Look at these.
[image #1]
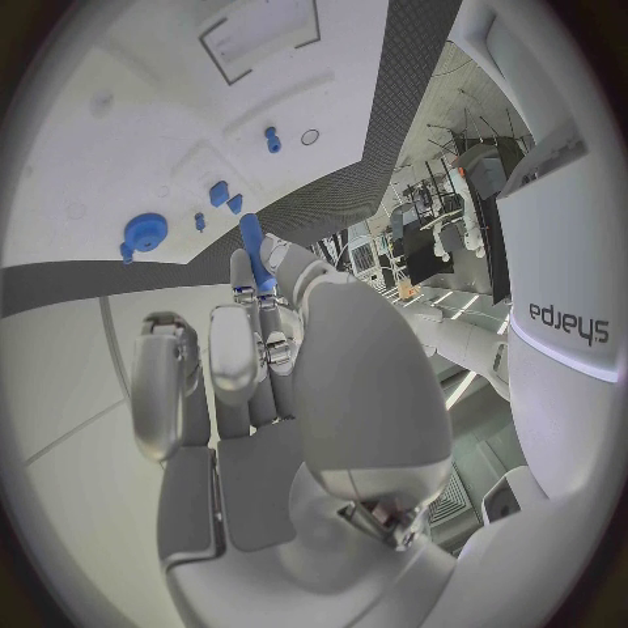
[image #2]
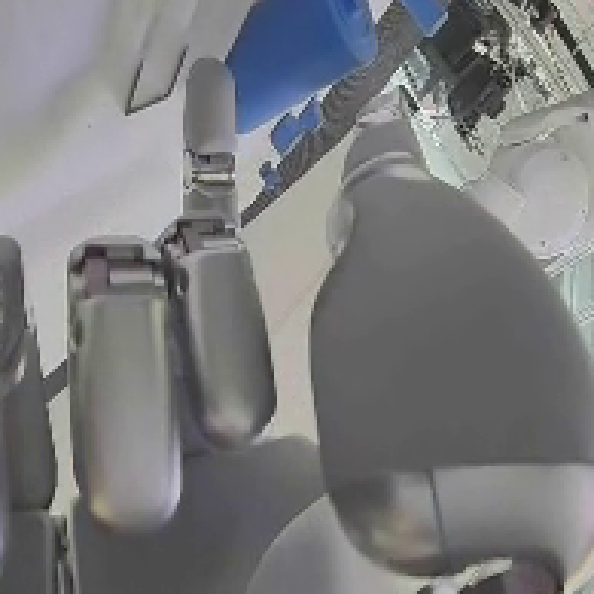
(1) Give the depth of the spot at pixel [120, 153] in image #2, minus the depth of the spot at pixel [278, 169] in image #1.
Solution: -0.051 m.
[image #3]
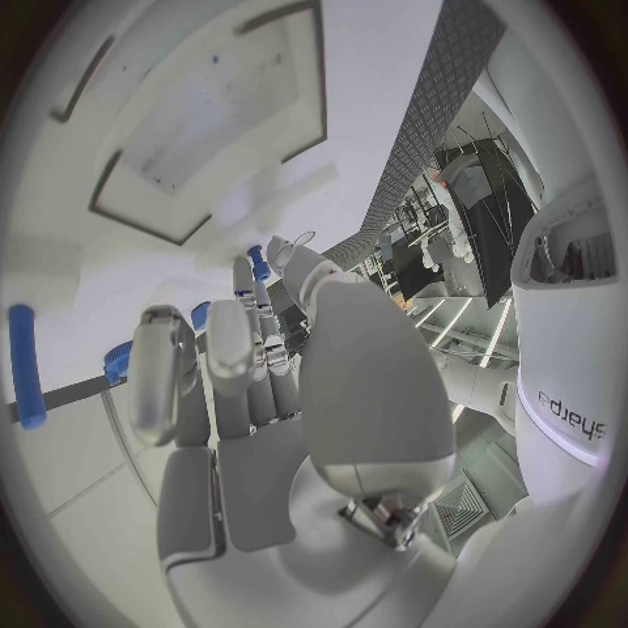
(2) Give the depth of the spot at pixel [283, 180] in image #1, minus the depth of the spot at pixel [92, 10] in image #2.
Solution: 0.144 m.
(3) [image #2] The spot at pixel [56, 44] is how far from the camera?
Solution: 0.083 m.
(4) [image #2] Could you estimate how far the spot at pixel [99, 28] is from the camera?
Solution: 0.091 m.
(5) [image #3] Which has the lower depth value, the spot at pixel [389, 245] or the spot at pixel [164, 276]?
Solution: The spot at pixel [164, 276].
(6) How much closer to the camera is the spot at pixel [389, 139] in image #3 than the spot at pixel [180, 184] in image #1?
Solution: 0.060 m.
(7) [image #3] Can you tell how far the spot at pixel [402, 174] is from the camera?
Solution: 0.142 m.
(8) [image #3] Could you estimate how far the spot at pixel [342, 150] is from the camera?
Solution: 0.081 m.
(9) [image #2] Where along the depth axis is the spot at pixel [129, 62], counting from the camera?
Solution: 0.103 m.
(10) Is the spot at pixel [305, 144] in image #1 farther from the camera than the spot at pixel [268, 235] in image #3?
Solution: Yes.
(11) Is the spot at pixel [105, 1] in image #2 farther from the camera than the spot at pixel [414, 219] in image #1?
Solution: No.
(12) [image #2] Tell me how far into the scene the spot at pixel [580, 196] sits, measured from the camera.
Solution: 0.301 m.
